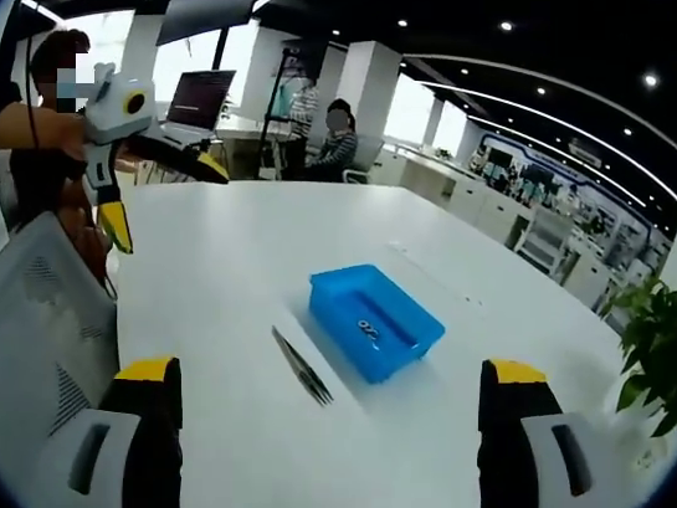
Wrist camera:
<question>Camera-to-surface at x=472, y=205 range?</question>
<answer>I'd estimate 2.42 m.</answer>
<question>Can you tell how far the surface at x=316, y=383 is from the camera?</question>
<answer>Close to 0.27 m.</answer>
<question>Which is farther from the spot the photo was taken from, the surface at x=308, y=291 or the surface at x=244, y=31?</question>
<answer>The surface at x=244, y=31 is further away.</answer>
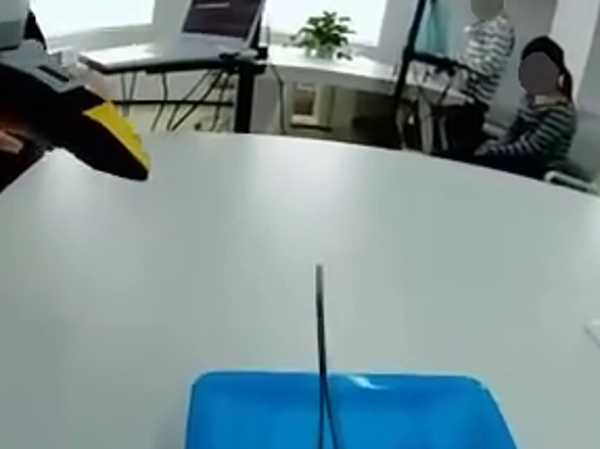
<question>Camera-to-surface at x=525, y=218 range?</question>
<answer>I'd estimate 0.53 m.</answer>
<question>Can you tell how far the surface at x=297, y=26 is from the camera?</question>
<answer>Close to 3.92 m.</answer>
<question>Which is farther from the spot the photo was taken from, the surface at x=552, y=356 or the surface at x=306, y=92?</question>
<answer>The surface at x=306, y=92 is further away.</answer>
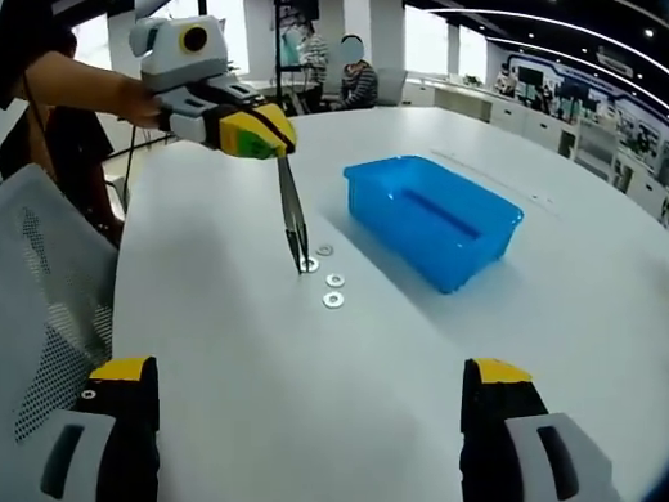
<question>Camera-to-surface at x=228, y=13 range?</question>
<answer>I'd estimate 2.70 m.</answer>
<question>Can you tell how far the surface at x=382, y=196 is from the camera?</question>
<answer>Close to 0.25 m.</answer>
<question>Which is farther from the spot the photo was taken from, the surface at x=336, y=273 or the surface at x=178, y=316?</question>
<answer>The surface at x=336, y=273 is further away.</answer>
